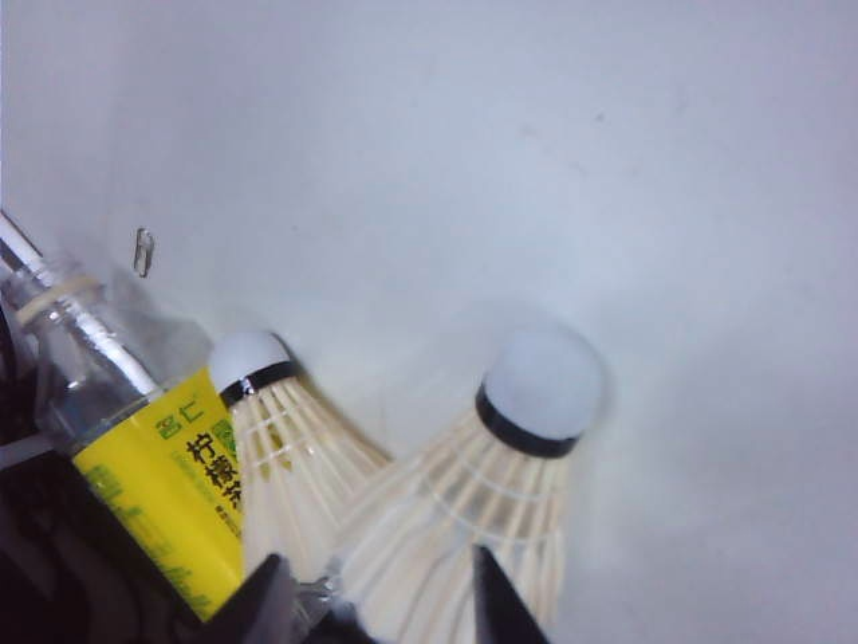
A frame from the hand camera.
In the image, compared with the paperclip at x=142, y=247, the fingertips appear lower.
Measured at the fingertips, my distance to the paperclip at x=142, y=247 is 194 millimetres.
